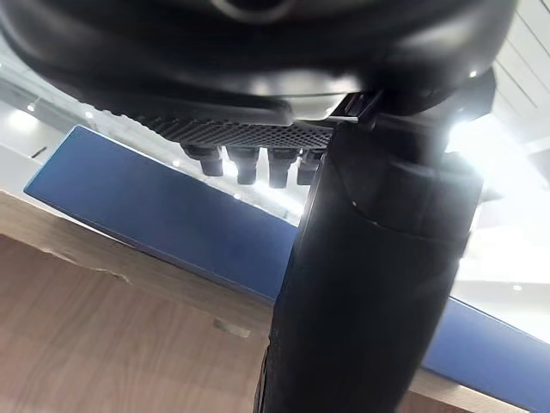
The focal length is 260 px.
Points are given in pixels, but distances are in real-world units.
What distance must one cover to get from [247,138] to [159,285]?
0.285 ft

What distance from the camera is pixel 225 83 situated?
0.047m

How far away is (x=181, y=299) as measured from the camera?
0.437 feet

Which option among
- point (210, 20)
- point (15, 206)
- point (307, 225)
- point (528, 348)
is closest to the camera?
point (210, 20)

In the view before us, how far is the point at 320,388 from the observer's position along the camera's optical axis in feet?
0.202

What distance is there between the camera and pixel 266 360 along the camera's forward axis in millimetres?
82

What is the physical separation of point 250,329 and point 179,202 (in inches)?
3.04

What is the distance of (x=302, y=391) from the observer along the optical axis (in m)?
0.064

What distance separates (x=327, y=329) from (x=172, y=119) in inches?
2.39

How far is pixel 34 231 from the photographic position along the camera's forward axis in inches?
4.74

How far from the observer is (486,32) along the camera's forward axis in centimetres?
3.9

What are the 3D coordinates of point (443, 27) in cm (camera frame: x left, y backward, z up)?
(-2.4, -3.8, 2.8)

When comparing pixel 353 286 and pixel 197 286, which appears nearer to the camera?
pixel 353 286

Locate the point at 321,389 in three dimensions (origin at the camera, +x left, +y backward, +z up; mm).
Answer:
(-9, -62, -41)

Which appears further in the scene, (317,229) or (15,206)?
(15,206)

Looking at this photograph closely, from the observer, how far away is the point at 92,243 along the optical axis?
114mm

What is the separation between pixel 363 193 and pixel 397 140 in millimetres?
12

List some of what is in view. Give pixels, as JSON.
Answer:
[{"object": "folder", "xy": [155, 215]}]
